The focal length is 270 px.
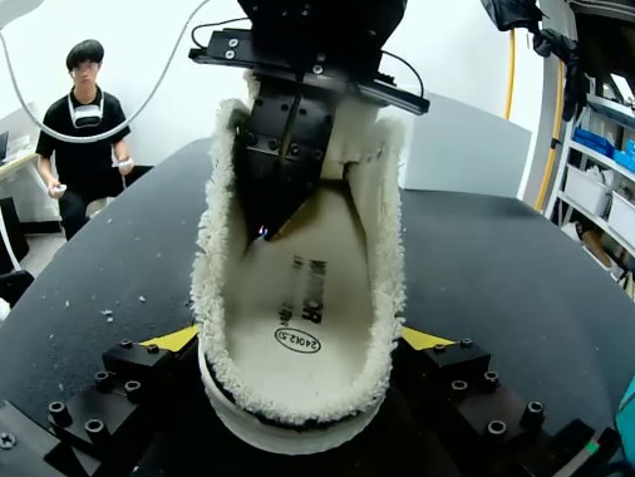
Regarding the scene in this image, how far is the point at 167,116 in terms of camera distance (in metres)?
1.20

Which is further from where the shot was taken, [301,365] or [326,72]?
[326,72]

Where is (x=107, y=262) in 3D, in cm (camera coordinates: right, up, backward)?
(-15.8, -1.9, -15.4)

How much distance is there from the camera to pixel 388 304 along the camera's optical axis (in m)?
0.09

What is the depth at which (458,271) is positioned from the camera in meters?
0.19

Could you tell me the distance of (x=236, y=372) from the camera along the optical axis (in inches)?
2.62

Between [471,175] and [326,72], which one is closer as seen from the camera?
[326,72]

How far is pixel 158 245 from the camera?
0.18m

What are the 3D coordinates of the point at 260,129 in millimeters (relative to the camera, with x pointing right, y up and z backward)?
(-29, 56, -127)

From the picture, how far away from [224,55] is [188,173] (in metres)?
0.28

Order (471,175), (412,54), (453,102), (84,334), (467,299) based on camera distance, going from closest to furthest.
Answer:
(84,334) < (467,299) < (453,102) < (471,175) < (412,54)

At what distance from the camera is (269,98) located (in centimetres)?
12.2

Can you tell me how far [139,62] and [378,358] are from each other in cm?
166.9

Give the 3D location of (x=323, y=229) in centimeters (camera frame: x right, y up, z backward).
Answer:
(0.3, 0.5, -15.2)

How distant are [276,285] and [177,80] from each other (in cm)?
149.0

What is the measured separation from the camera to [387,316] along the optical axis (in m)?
0.08

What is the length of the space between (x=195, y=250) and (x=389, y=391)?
16.0 centimetres

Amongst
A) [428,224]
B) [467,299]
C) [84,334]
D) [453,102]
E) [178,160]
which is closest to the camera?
[84,334]

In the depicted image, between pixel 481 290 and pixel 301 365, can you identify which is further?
pixel 481 290

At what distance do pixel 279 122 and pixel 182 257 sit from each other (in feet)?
0.38

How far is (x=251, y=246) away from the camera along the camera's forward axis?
14.0 centimetres

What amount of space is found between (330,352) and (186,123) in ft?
4.99

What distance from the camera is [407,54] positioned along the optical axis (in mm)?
1140
